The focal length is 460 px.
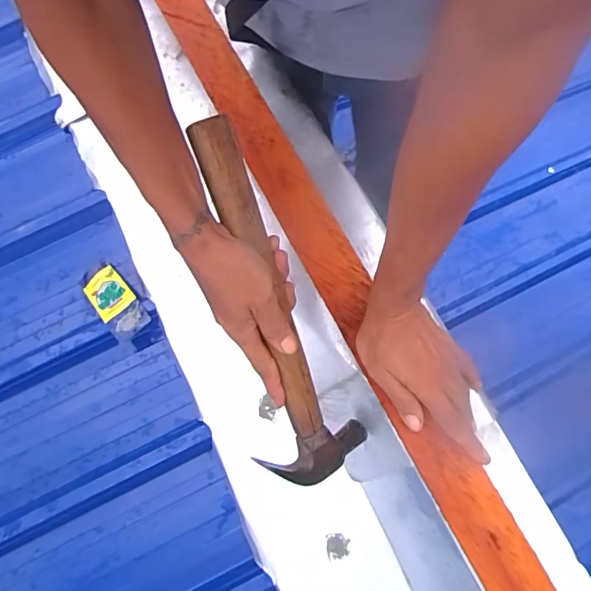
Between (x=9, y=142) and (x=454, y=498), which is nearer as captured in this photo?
(x=454, y=498)

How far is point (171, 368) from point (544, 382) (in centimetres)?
103.4

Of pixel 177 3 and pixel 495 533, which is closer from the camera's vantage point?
pixel 495 533

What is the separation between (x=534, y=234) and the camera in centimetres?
138.5

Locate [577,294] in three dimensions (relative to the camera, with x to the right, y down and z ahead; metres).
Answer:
(0.832, -0.003, 1.352)

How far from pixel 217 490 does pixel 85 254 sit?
50.0 centimetres

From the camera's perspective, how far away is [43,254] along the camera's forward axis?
2.898 feet

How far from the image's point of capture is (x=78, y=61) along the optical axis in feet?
1.03

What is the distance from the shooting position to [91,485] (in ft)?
2.51

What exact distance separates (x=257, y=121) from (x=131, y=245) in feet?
1.41

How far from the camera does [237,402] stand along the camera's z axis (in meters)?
0.77

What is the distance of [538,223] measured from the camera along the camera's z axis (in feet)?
4.64

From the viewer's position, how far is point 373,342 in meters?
0.42

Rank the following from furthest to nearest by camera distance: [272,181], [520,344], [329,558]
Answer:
[520,344] → [329,558] → [272,181]

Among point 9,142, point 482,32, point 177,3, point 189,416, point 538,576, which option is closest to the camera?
point 482,32

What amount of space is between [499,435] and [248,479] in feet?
1.36

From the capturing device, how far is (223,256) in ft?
1.19

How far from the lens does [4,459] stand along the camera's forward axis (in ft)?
2.58

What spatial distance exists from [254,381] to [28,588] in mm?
481

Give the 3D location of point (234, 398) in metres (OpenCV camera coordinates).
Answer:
(-0.102, 0.173, 0.772)

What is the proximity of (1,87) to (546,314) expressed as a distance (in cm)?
148.7

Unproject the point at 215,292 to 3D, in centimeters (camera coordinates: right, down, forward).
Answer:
(-6.5, -0.3, 37.3)

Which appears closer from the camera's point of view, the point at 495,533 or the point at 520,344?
the point at 495,533
